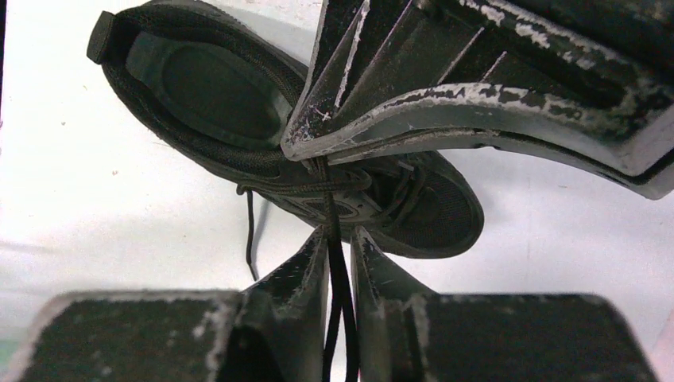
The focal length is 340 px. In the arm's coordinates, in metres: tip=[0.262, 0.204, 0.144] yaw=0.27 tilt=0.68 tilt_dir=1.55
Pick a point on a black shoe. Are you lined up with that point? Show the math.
Black shoe: pixel (209, 85)
Spot straight below the gripper: (319, 201)
Gap right in the image ≈ -0.059 m
Gap up in the image ≈ 0.066 m
Image right, in the arm's axes = (cos(yaw), sin(yaw)) = (cos(0.27), sin(0.27)) = (0.964, 0.267)
Image up, in the arm's axes = (-sin(yaw), cos(yaw)) = (-0.267, 0.964)
Move = gap right × image right + gap up × image up = -0.059 × (0.964, 0.267) + 0.066 × (-0.267, 0.964) = (-0.074, 0.048) m
Target = tip + move = (0.262, 0.204) + (-0.074, 0.048) = (0.188, 0.252) m
Length of the move = √((-0.074)² + 0.048²) = 0.088 m
Lined up (within 0.02 m)? 0.088 ≥ 0.02, so no
